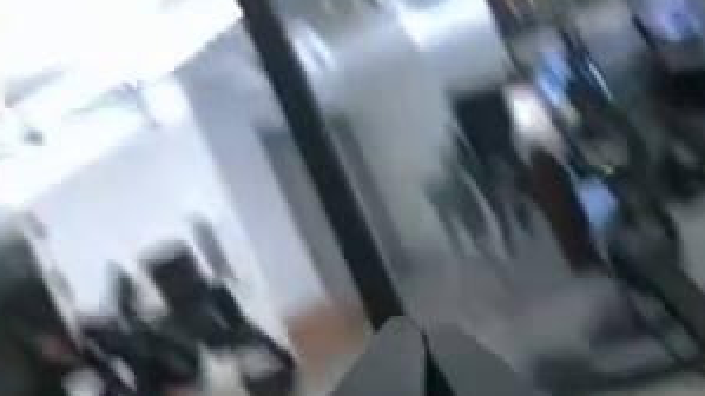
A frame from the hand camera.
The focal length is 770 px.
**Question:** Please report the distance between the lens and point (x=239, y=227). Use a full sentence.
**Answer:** Relative to the camera, point (x=239, y=227) sits at a depth of 4.30 metres.

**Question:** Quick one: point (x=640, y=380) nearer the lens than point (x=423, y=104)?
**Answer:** yes

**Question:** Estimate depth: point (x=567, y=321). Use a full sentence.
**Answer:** The distance between the camera and point (x=567, y=321) comes out to 1.46 metres.

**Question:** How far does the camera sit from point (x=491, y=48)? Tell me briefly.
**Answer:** The depth of point (x=491, y=48) is 4.26 metres.

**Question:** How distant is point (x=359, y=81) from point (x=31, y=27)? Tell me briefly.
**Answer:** Going straight from point (x=31, y=27) to point (x=359, y=81) covers 1.79 metres.

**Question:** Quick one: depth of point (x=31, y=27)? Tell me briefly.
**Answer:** Measured from the camera, point (x=31, y=27) is 4.00 metres away.

